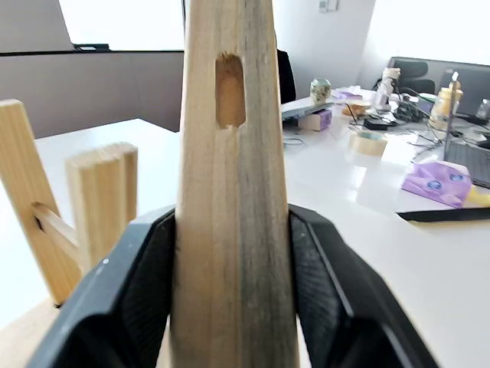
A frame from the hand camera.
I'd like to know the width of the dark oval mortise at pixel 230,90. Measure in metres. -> 0.011 m
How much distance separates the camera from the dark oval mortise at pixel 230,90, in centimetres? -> 9.3 cm
